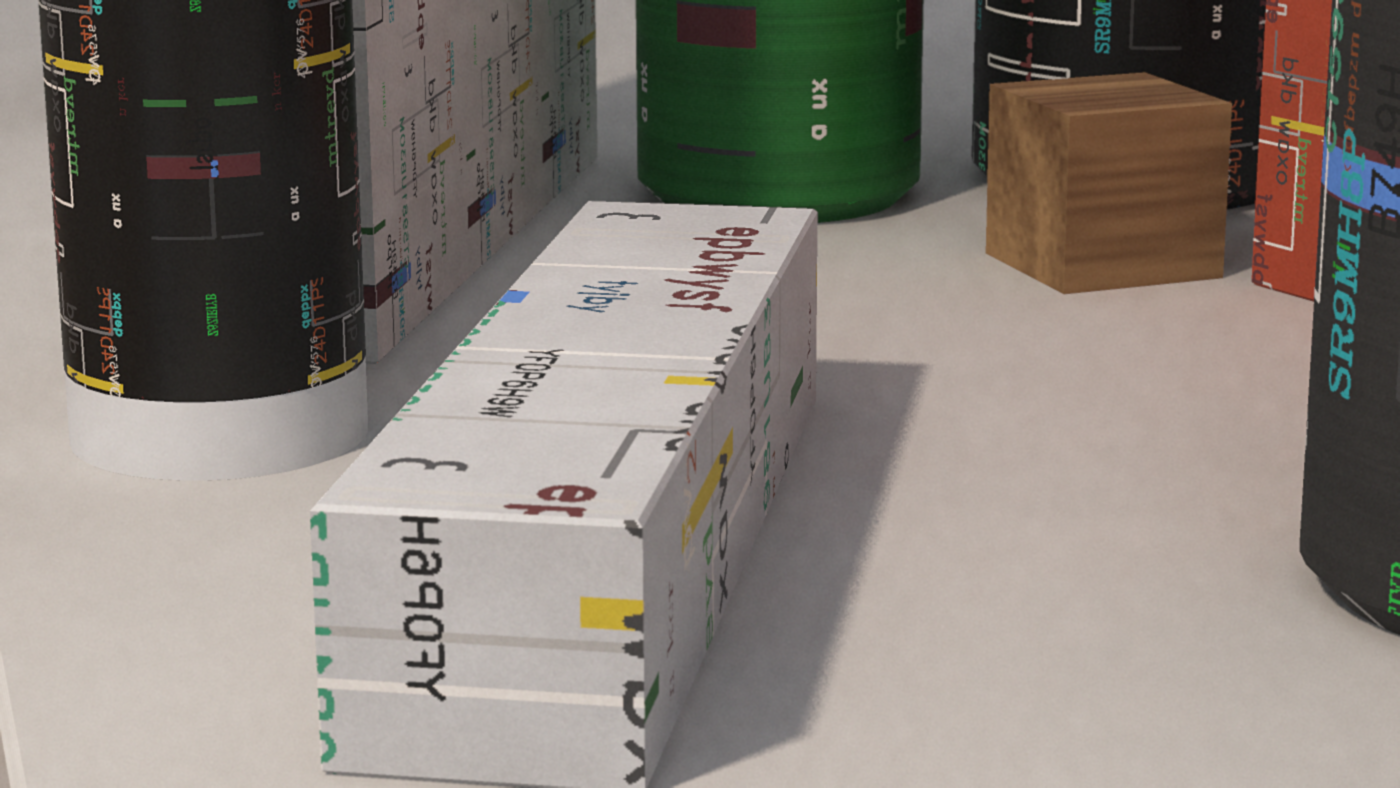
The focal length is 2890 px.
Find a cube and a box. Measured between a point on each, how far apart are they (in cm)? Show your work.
Cube: pixel (1107, 181), depth ≈ 65.3 cm
Box: pixel (567, 504), depth ≈ 39.5 cm
Gap across the image ≈ 12.7 cm
Depth gap = 65.3 - 39.5 = 25.8 cm
Total distance = sqrt(gap across the image^2 + depth gap^2) = sqrt(12.7^2 + 25.8^2) = 28.8 cm
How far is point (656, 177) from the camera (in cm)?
73.2
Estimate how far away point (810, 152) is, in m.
0.713
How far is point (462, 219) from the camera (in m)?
0.663
